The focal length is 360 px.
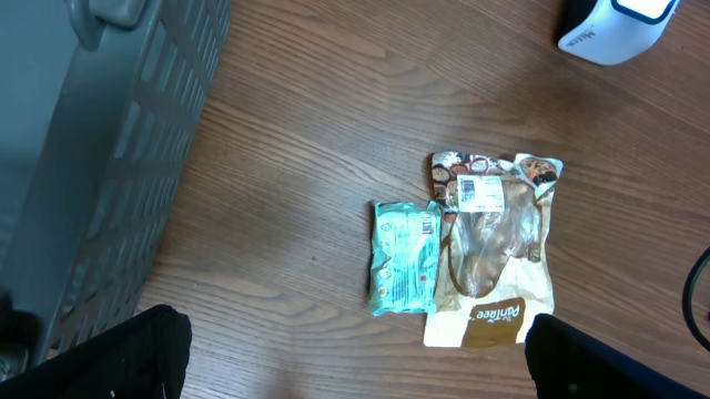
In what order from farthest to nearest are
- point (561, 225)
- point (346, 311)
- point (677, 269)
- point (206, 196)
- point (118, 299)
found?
point (677, 269), point (561, 225), point (346, 311), point (206, 196), point (118, 299)

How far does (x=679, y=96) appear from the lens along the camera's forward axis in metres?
0.471

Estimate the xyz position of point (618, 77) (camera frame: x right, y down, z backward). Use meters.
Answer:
(0.332, -0.157, -0.451)

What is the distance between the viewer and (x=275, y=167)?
37.5 centimetres

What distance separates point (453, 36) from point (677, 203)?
0.383 metres

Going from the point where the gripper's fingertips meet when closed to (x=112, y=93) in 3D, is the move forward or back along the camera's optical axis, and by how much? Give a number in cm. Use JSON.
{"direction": "forward", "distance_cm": 3.8}

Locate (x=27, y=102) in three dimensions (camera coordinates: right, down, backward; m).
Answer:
(-0.295, -0.088, -0.319)

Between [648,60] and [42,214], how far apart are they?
0.618 metres

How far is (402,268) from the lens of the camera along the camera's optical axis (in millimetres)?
380

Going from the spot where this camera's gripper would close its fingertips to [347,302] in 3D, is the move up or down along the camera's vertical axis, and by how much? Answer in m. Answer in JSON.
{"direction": "down", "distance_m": 0.078}

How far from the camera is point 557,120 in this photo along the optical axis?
43.7 cm

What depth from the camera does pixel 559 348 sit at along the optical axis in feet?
0.270

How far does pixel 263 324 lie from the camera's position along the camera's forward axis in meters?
0.382

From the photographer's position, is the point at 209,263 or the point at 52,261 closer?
the point at 52,261

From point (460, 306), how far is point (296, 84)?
0.967 ft

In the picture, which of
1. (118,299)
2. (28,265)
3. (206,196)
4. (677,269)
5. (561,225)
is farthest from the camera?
(677,269)

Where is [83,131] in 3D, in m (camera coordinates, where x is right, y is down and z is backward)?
(-0.101, -0.026, -0.132)

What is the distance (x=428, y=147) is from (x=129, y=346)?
1.207 feet

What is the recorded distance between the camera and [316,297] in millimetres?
392

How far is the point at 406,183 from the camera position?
1.325 ft

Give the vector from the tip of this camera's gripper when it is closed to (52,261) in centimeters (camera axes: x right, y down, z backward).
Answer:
(-11.3, -1.1, -3.9)

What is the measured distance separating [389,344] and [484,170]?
0.730ft

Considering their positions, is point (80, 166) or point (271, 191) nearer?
point (80, 166)

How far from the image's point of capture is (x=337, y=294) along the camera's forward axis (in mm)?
396

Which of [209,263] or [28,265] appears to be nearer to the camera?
[28,265]

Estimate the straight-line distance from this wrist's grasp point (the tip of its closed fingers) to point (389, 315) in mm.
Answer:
331

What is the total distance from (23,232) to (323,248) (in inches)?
10.90
